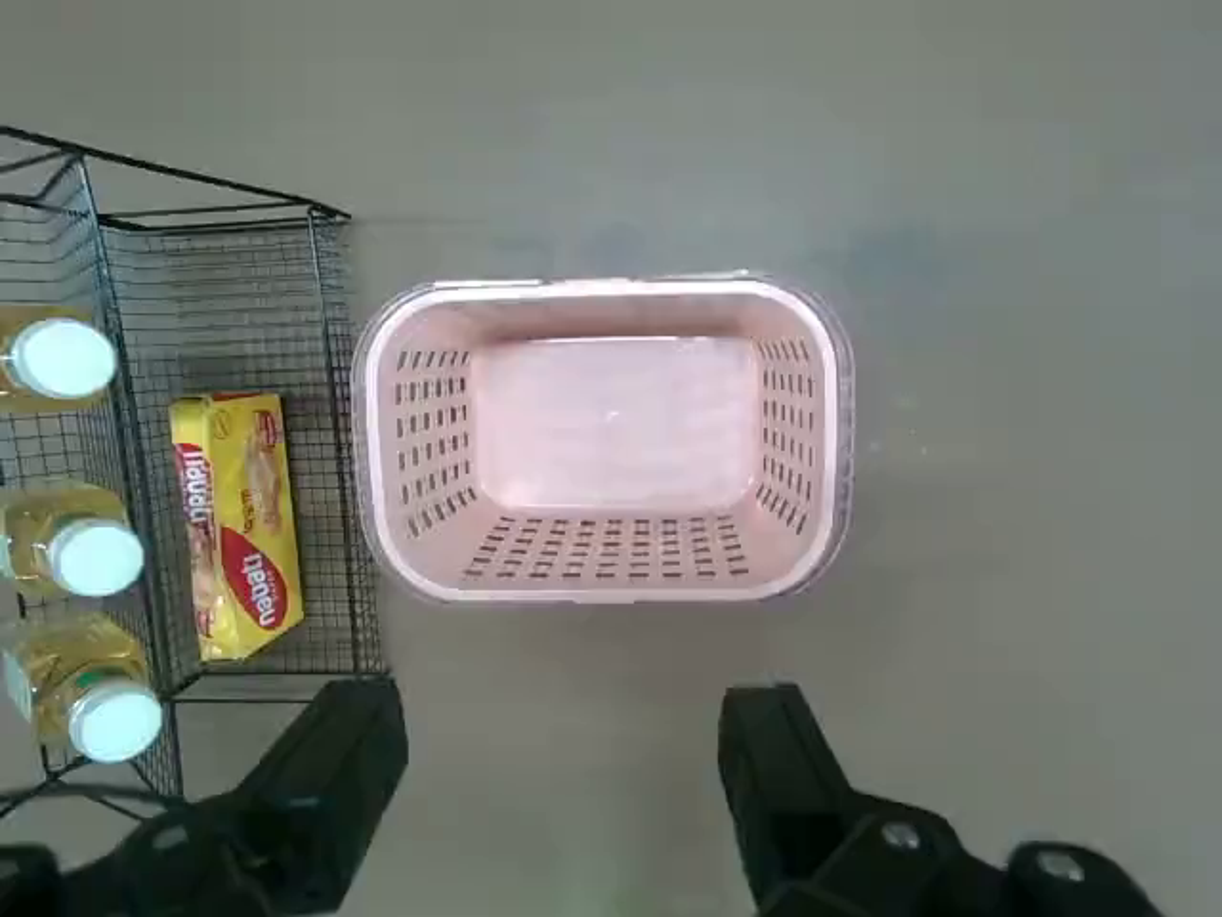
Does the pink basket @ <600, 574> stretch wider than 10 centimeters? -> yes
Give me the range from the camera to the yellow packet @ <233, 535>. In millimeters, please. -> approximately 564 millimeters
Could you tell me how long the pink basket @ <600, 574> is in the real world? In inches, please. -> approximately 11.8 inches
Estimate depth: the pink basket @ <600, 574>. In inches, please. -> approximately 19.5 inches
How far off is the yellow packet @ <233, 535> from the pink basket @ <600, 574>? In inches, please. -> approximately 11.5 inches
